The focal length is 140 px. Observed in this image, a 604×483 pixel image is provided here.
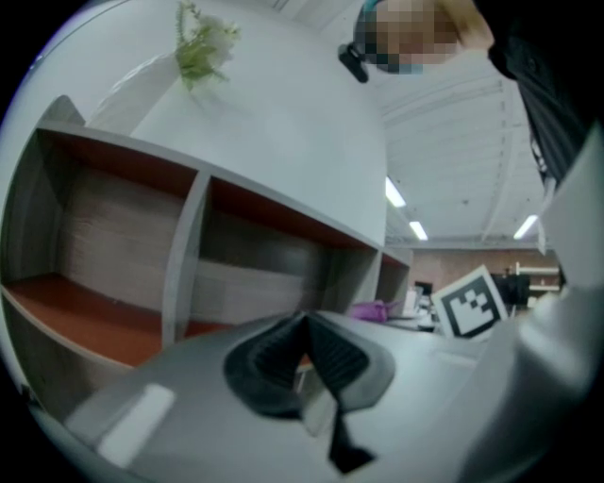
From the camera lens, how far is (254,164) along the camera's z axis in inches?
10.48

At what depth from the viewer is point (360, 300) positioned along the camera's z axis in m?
0.270

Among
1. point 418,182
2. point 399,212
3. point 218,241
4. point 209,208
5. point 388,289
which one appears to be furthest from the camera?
point 399,212

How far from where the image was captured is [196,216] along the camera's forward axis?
0.368 feet

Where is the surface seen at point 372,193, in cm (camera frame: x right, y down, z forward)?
(28.6, -20.0, 54.2)

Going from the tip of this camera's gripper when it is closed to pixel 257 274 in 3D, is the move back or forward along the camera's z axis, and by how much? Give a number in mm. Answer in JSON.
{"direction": "forward", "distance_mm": 158}

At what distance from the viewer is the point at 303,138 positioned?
0.339 metres

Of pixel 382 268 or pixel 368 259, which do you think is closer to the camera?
pixel 368 259

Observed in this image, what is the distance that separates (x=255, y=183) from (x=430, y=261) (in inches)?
243.28

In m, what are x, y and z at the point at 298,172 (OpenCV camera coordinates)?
(-0.012, -0.172, 0.330)

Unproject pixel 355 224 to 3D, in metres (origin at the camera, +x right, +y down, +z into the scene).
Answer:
(0.174, -0.060, 0.459)

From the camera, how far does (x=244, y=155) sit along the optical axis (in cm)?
25.4

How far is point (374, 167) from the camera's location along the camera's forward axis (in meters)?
0.570

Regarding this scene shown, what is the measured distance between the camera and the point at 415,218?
318.3 centimetres

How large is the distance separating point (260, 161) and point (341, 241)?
23.7cm

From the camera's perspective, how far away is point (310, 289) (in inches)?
13.28

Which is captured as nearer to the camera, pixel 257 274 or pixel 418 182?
pixel 257 274

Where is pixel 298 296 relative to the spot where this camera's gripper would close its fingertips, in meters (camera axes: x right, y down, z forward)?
(-0.019, 0.075, 0.208)

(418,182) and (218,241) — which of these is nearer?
(218,241)

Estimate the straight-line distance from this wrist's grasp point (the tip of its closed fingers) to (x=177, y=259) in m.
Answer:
0.119

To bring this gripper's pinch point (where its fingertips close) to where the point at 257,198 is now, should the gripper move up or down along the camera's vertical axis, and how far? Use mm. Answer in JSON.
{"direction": "up", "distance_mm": 101}

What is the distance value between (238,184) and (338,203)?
336 millimetres

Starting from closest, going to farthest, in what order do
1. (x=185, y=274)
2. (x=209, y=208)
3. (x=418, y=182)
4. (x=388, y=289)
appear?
(x=185, y=274) < (x=209, y=208) < (x=388, y=289) < (x=418, y=182)

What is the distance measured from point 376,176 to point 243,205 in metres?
0.623

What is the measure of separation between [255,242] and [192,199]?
6.70 inches

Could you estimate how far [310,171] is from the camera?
353 mm

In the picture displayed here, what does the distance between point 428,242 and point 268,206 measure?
6.124m
